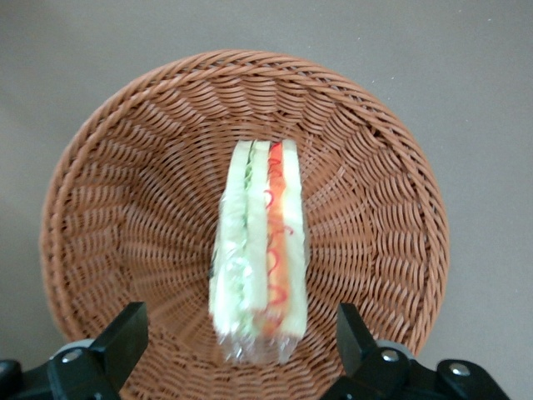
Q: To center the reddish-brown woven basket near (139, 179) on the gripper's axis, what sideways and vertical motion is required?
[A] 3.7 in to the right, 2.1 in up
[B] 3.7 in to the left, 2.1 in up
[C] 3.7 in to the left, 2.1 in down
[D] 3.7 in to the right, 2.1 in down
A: [B] 3.7 in to the left, 2.1 in up
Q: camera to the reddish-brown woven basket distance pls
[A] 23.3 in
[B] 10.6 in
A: [B] 10.6 in
